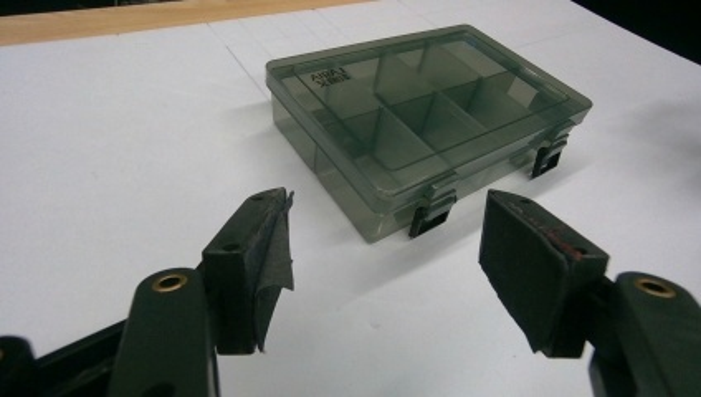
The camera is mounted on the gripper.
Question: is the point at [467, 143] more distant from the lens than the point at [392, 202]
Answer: yes

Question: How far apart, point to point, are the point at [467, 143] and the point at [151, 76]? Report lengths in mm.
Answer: 248

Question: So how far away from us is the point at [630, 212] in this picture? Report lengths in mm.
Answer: 262

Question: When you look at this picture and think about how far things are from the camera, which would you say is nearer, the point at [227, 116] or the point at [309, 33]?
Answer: point at [227, 116]

